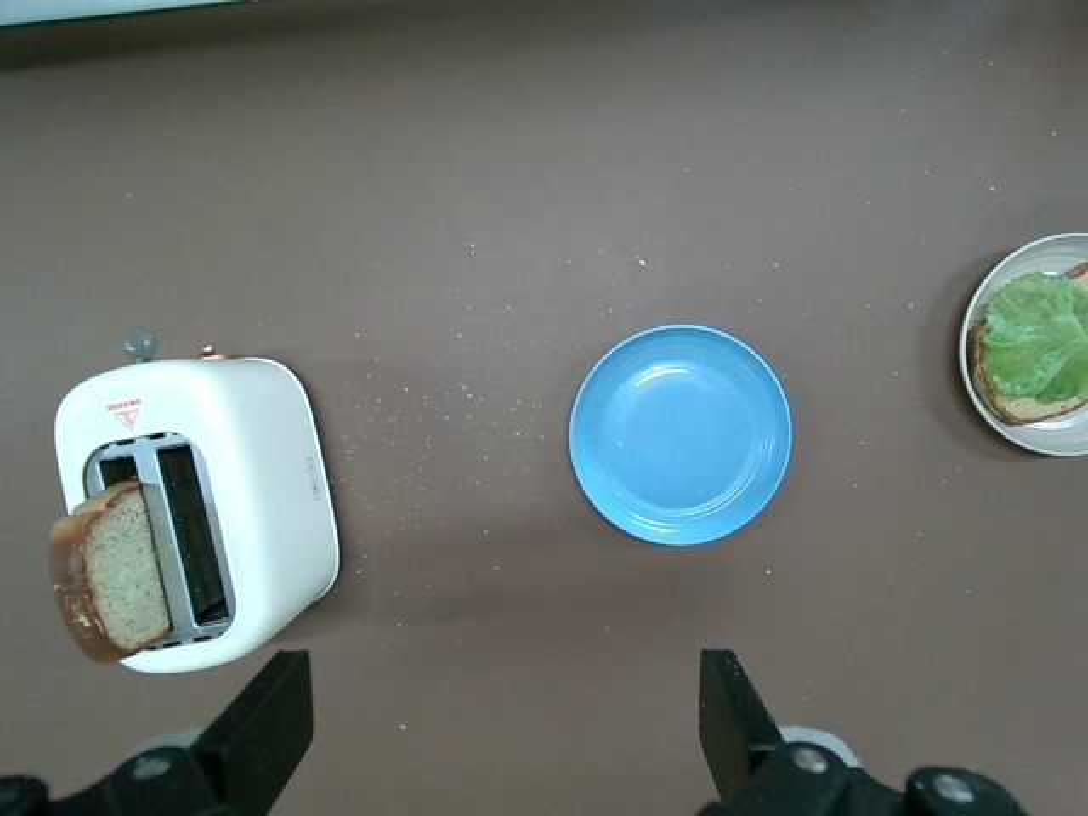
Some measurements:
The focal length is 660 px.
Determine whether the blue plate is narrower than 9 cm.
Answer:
No.
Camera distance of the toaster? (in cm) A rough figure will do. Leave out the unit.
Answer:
45
